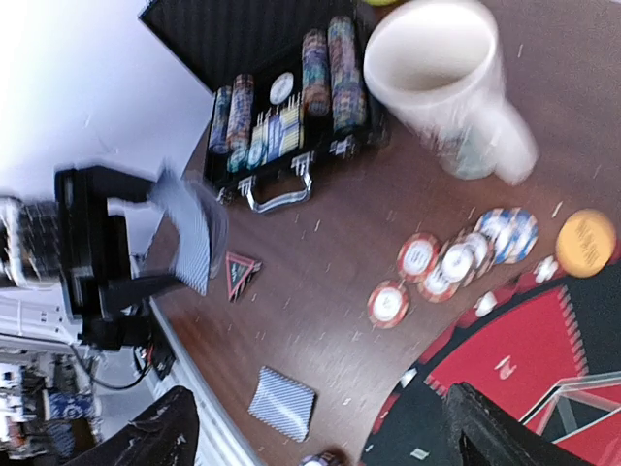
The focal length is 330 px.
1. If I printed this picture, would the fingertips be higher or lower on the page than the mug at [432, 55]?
Lower
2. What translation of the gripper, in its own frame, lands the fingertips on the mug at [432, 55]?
Right by 9.1 centimeters, up by 12.4 centimeters, forward by 19.9 centimeters
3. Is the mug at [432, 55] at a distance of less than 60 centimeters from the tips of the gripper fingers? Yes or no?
Yes
